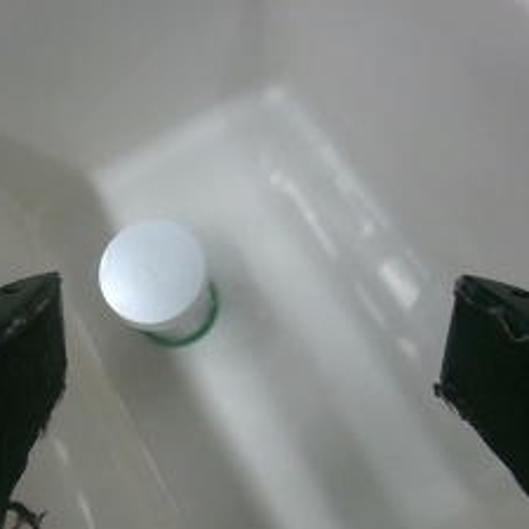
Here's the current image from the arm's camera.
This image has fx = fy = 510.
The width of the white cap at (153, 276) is 43 mm.
